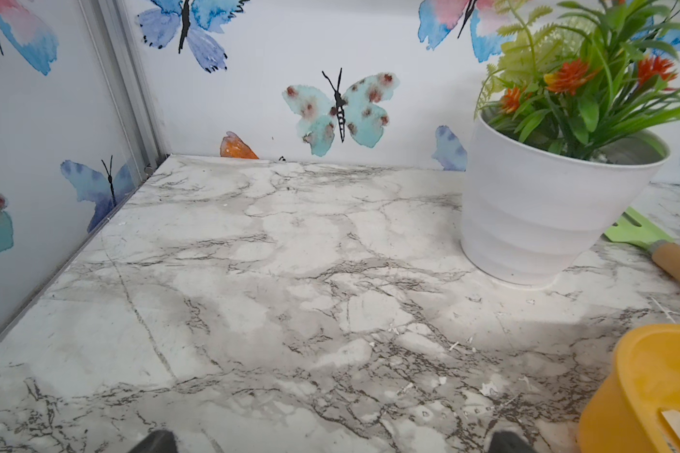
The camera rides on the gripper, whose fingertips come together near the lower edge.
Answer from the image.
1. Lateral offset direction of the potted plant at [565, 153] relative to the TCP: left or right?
right
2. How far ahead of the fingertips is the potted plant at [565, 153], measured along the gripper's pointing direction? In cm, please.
approximately 16.9 cm
